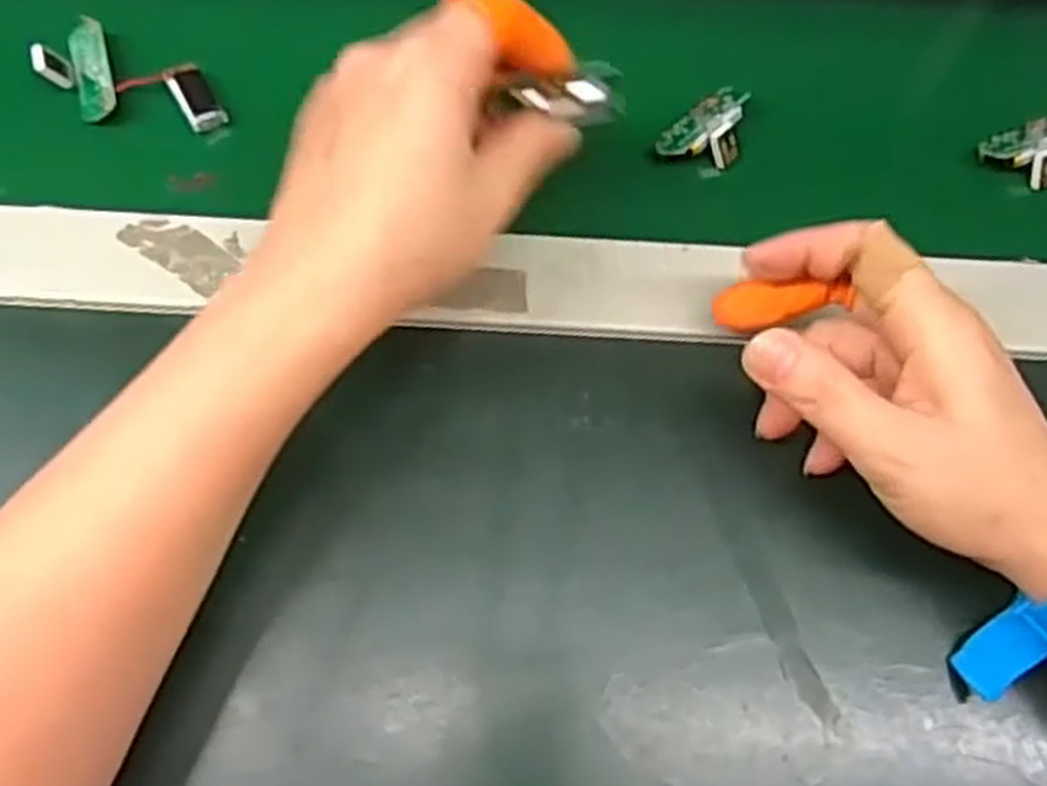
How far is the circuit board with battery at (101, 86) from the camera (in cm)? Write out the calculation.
Opposite edges: (32, 43), (219, 129)
Actual span ≈ 8.5 cm
Span in pixels = √((219 − 32)² + (129 − 43)²) = 206 px
Focal length ≈ 970 px
Depth = focal length × actual span ÷ span in pixels = 970 × 8.5 ÷ 206 = 40.0 cm
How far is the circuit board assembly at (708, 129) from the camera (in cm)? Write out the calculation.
Opposite edges: (657, 137), (739, 155)
Actual span ≈ 3.5 cm
Span in pixels = √((739 − 657)² + (155 − 137)²) = 84 px
Depth = focal length × actual span ÷ span in pixels = 970 × 3.5 ÷ 84 = 40.4 cm
